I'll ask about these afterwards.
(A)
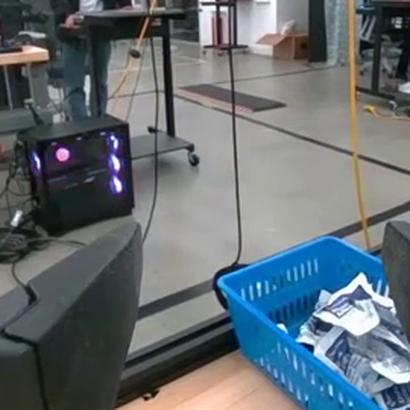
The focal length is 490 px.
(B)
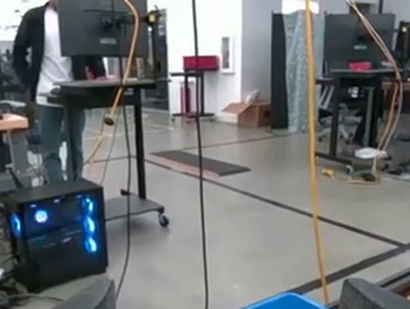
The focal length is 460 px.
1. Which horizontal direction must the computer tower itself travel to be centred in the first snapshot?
right
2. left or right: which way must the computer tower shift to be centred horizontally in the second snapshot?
right
